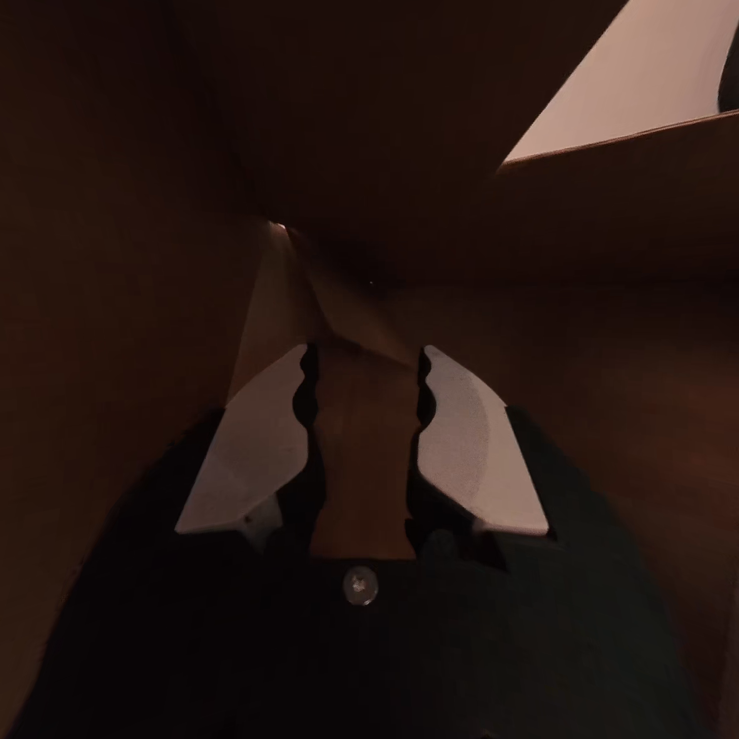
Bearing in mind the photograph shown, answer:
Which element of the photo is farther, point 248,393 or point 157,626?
point 248,393

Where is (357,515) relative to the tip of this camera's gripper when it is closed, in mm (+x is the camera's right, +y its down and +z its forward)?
(-9, 119, 89)

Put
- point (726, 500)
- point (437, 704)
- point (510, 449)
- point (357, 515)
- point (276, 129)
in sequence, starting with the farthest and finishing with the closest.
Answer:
point (357, 515) > point (726, 500) > point (276, 129) > point (510, 449) > point (437, 704)

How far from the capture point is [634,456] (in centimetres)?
15.3

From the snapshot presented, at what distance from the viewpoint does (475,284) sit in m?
0.200

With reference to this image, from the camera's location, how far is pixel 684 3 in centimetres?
17.2

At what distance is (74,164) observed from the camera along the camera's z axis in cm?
6.7

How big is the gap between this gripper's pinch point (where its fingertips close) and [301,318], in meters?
0.074

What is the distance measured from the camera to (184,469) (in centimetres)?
7.4

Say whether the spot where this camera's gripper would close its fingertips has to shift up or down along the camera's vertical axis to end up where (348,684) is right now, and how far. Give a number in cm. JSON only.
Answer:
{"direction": "down", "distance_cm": 5.0}

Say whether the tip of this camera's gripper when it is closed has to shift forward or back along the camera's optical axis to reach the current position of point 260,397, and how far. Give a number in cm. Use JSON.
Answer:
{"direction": "back", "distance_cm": 4.8}

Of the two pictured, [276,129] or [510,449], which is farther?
[276,129]

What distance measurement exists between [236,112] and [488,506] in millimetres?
129

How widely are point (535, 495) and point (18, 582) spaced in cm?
14.3

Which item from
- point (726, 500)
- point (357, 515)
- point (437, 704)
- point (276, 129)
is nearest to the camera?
point (437, 704)

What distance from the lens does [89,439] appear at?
91mm

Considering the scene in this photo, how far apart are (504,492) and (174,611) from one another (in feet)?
0.209

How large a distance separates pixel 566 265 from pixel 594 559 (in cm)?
14.3

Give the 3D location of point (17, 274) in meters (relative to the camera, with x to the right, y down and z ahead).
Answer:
(-0.073, -0.020, 0.064)

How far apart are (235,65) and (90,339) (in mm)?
81

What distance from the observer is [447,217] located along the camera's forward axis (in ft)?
0.431

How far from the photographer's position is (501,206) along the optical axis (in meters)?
0.118

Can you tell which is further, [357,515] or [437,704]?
[357,515]

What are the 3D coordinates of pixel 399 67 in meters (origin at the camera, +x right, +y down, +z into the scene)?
(0.007, -0.070, 0.072)

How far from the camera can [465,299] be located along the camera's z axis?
208 mm

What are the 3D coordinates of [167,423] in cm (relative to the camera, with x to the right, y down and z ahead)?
(-7.6, 2.0, 11.6)

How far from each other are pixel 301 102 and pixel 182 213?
0.158 ft
